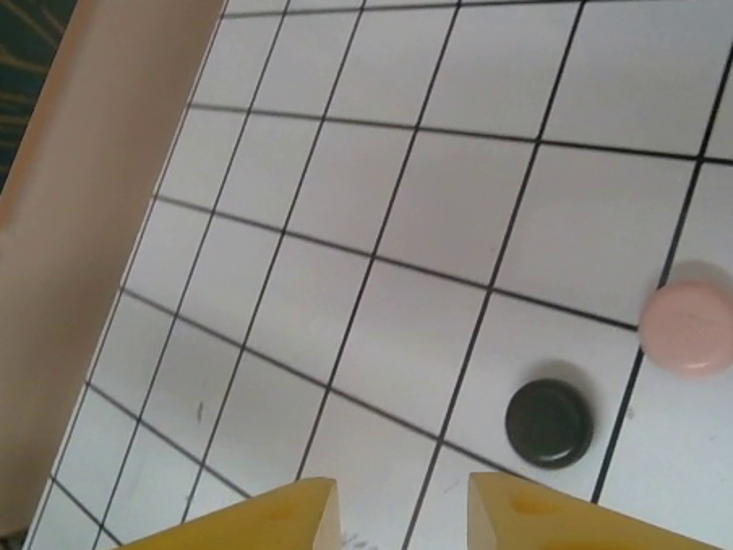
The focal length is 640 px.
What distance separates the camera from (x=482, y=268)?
41.1cm

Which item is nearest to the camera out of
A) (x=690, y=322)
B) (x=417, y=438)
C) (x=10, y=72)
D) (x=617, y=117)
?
(x=690, y=322)

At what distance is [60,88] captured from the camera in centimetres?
63.8

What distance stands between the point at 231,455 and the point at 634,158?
36.4cm

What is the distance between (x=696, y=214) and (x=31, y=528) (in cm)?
66.2

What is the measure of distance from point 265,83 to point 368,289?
0.25 m

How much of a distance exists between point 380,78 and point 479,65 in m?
0.09

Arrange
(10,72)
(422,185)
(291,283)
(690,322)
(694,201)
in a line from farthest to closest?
1. (10,72)
2. (291,283)
3. (422,185)
4. (694,201)
5. (690,322)

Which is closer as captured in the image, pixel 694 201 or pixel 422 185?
pixel 694 201

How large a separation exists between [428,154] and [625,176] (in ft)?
0.47

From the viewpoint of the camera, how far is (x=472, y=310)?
40.8 centimetres

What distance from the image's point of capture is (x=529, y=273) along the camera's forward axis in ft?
1.28

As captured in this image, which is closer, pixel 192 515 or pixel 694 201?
pixel 694 201

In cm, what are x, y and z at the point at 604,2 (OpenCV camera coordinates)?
(15.3, -17.5, 40.4)

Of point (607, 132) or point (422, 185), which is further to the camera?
point (422, 185)

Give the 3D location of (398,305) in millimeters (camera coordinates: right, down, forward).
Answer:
(22, 21, 445)

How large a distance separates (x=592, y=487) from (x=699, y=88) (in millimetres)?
230

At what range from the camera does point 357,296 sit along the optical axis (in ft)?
1.53

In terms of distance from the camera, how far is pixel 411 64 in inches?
19.38

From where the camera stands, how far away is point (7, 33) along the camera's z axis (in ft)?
1.95

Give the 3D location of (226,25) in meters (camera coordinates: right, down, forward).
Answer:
(-0.144, -0.257, 0.661)

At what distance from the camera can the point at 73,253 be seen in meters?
0.68

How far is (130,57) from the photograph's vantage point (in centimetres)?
68.0
